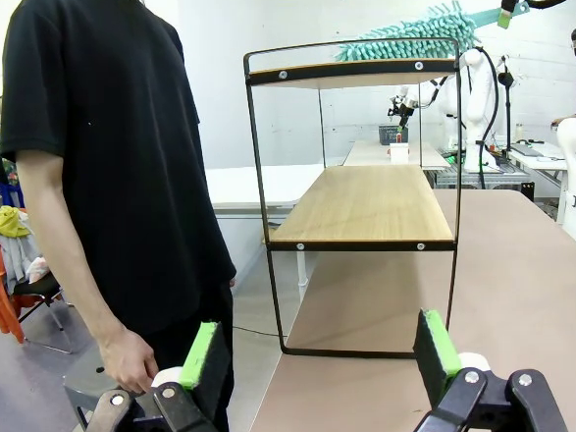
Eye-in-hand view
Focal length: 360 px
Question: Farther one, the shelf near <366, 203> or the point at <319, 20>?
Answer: point at <319, 20>

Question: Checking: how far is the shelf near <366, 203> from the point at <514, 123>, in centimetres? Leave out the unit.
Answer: 338.4

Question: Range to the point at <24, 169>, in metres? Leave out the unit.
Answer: 0.368

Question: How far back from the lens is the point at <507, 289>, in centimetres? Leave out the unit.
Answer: 50.2

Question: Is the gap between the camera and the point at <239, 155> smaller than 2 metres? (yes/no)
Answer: No

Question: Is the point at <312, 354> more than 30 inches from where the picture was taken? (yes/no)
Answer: No

